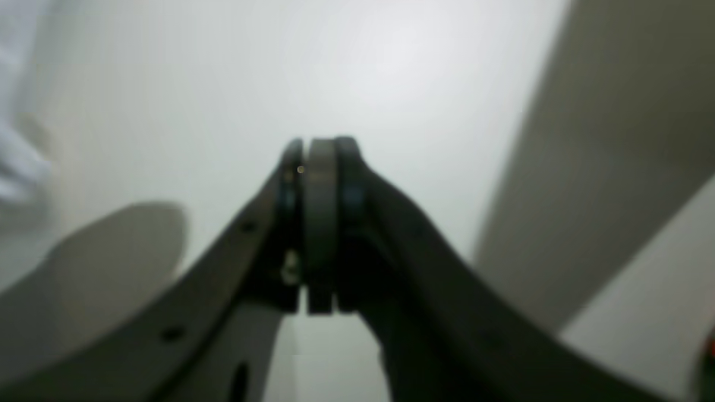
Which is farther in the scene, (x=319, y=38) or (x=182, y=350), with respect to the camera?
(x=319, y=38)

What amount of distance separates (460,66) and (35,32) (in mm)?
183

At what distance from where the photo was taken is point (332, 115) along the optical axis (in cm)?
18.9

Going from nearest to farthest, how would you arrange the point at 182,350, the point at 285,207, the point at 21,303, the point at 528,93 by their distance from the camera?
the point at 182,350 < the point at 285,207 < the point at 21,303 < the point at 528,93

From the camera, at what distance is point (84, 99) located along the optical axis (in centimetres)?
14.8

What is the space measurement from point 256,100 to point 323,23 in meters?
0.046

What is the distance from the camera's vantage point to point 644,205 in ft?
0.938

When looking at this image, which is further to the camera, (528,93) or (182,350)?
(528,93)

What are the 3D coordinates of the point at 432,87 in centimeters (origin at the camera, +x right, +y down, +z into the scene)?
(3.7, -5.7, 20.9)

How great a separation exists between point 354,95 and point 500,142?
89 millimetres

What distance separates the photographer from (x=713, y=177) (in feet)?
1.021

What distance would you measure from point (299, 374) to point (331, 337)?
23mm

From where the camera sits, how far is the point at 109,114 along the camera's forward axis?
0.152m

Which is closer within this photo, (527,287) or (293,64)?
(293,64)

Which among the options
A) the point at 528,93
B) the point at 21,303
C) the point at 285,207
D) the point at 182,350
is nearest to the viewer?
the point at 182,350

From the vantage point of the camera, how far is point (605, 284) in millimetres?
280

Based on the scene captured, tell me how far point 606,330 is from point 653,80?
16.4cm

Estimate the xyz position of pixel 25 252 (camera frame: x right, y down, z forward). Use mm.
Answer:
(-124, 19, 146)

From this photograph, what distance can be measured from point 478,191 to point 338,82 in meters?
0.097

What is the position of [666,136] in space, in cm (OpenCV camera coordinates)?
(20.2, -4.3, 28.6)

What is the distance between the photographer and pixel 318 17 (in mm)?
180

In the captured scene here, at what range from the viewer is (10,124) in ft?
0.449

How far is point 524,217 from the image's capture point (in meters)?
0.245
